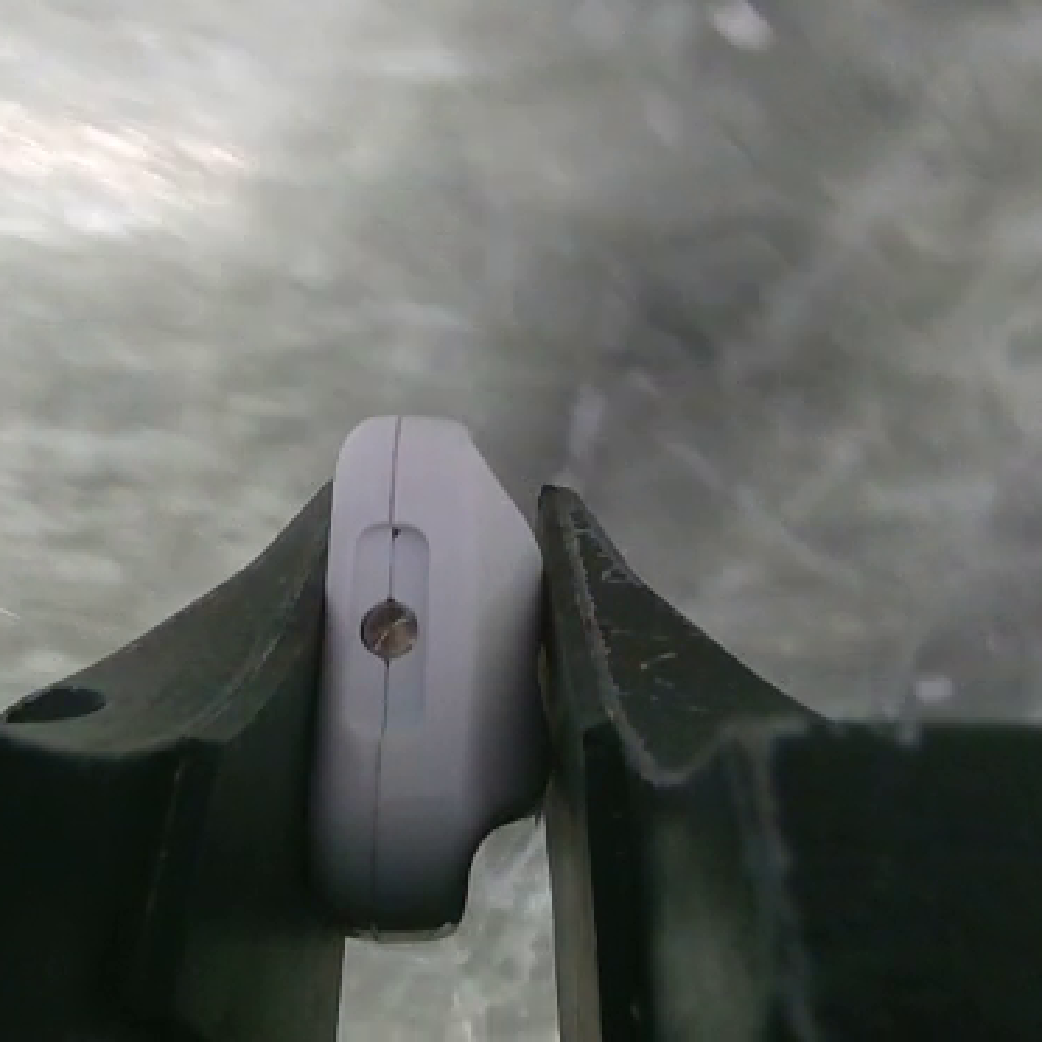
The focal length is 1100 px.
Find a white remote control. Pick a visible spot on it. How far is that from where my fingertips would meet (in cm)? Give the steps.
Where the fingertips would meet: pixel (465, 507), depth ≈ 14.9 cm
White remote control: pixel (429, 749), depth ≈ 9.4 cm
Ahead = object depth - fingertip depth = 9.4 - 14.9 = -5.5 cm
Right of the fingertips ≈ -0.1 cm
Down from the fingertips ≈ 1.4 cm
Straight-line distance = sqrt(ahead^2 + right^2 + down^2) = sqrt((-5.5)^2 + (-0.1)^2 + 1.4^2) = 5.7 cm
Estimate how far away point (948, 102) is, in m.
0.173
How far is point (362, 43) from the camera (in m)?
0.165
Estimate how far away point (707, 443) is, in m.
0.198
